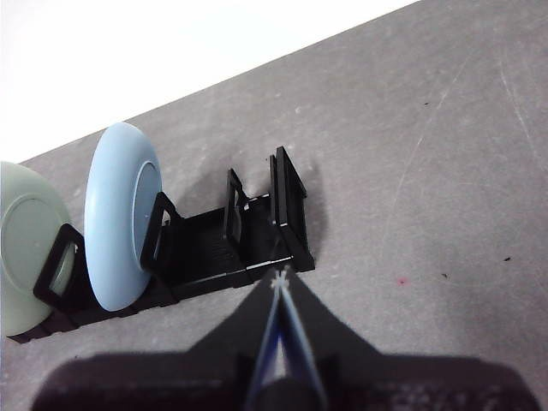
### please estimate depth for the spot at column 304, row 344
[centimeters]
8.3

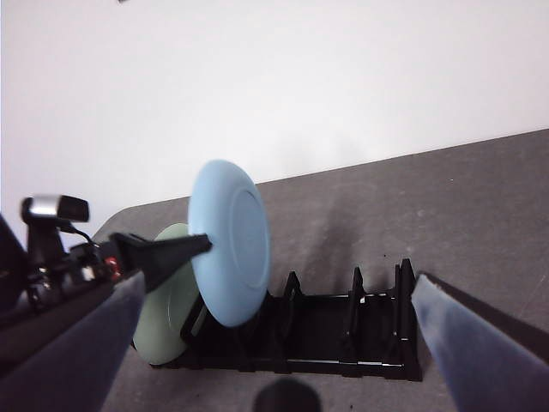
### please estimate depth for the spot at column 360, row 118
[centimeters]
80.2

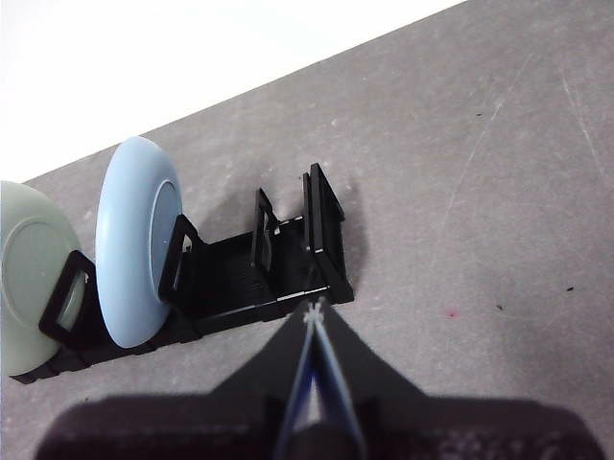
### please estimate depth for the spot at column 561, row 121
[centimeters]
44.5

